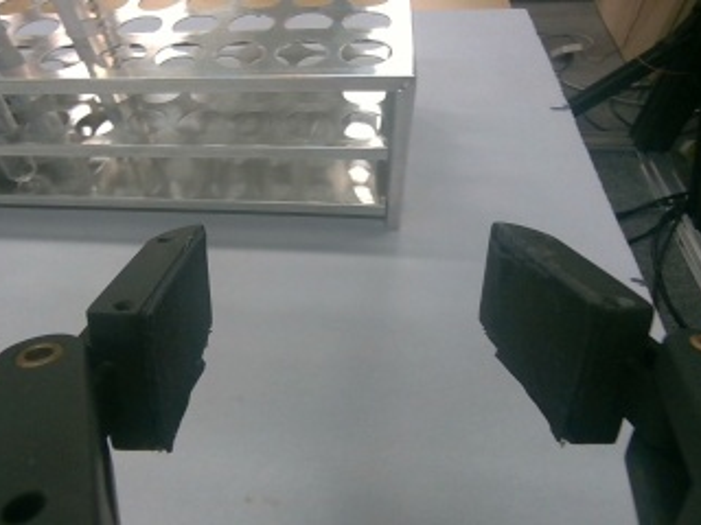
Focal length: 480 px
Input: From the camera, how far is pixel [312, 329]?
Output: 7.3 inches.
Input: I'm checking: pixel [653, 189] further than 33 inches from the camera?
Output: Yep.
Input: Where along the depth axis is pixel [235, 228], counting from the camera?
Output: 8.6 inches.
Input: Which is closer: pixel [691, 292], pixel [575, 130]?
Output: Pixel [575, 130].
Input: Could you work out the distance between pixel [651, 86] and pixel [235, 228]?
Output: 55.4 inches.
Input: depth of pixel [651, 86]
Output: 50.3 inches.
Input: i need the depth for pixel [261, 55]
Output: 6.9 inches.
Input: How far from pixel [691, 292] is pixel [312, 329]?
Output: 46.5 inches.
